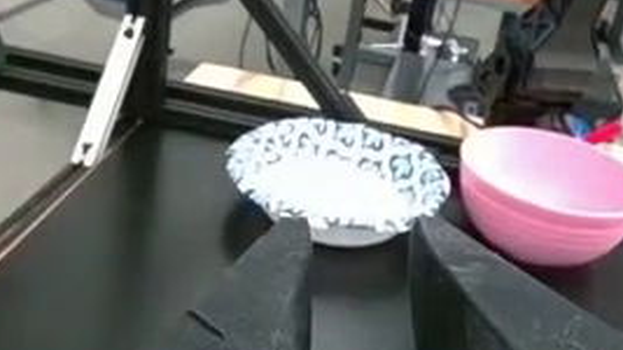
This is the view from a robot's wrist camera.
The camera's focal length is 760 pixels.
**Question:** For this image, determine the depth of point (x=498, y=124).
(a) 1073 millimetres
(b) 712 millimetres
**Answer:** b

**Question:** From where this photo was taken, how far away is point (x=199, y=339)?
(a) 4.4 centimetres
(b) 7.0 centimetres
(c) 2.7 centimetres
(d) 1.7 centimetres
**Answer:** b

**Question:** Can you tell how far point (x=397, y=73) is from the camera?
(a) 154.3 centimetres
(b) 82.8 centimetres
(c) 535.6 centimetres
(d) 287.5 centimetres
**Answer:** d

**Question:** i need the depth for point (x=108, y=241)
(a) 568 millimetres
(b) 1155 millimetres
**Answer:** a

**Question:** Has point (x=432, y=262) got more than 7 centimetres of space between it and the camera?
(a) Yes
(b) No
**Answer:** a

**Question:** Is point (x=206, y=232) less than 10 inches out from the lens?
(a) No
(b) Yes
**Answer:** a

